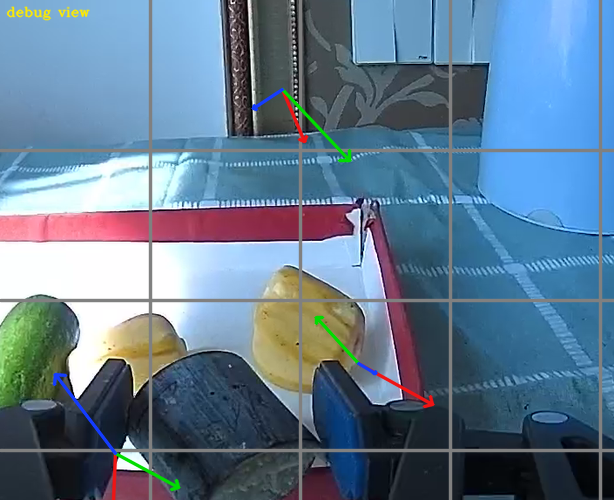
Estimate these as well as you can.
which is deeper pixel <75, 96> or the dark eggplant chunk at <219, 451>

pixel <75, 96>

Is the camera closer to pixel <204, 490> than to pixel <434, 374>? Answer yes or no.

yes

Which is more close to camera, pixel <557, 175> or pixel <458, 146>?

pixel <557, 175>

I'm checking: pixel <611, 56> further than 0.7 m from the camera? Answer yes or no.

no

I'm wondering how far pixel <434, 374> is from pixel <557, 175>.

about 0.197 m

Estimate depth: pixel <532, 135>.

about 0.409 m

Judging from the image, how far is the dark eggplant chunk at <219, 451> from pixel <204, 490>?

about 0.008 m

